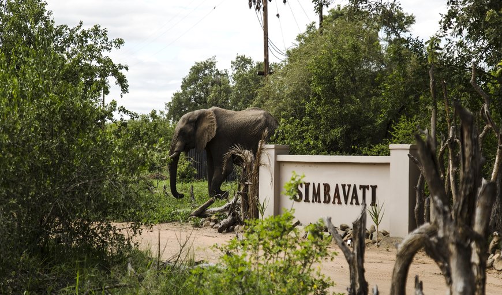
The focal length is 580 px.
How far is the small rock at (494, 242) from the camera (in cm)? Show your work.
Opposite edges: (497, 231), (490, 253)
Actual span ≈ 33.2 cm
Span in pixels = √((497 − 490)² + (253 − 231)²) = 23 px
Depth = focal length × actual span ÷ span in pixels = 580 × 33.2 ÷ 23 = 837.2 cm
